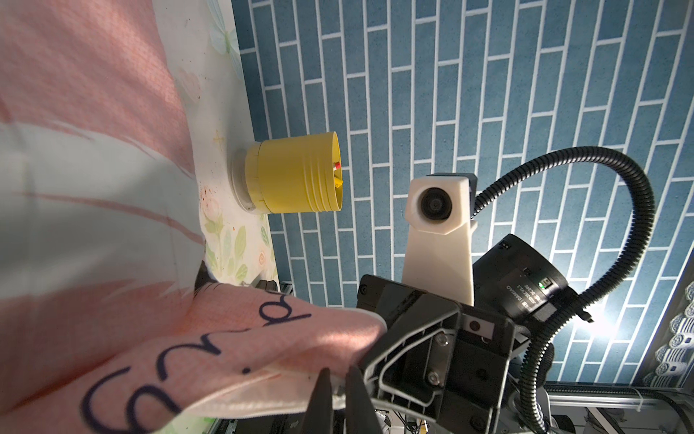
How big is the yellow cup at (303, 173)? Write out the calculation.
Actual size ≈ 16.1 cm
Edges: (245, 178), (341, 171)
Size in the image = √((341 − 245)² + (178 − 171)²) = 96 px
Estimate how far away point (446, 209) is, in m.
0.145
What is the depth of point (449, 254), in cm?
15.5
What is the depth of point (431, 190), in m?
0.148
